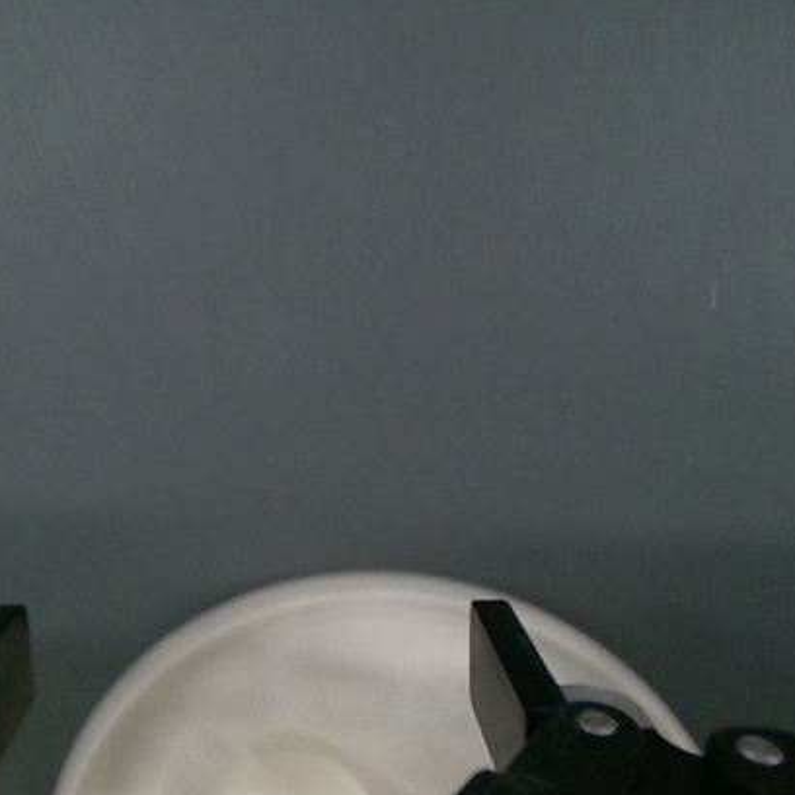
[INFO] lateral and vertical gripper move to the bun at pixel (291, 794): Right: 0.7 cm, down: 7.8 cm.
[INFO] gripper approach offset of the bun at pixel (291, 794): 6.5 cm.
